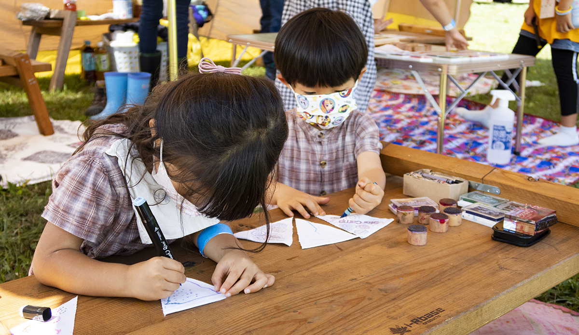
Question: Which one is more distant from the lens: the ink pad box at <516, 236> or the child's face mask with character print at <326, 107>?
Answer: The child's face mask with character print.

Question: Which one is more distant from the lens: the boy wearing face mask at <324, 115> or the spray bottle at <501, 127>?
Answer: The spray bottle.

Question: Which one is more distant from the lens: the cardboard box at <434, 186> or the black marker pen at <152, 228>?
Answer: The cardboard box.

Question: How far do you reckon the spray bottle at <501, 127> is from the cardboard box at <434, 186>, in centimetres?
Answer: ~114.9 cm.

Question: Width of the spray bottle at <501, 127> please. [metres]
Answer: ~0.081 m.

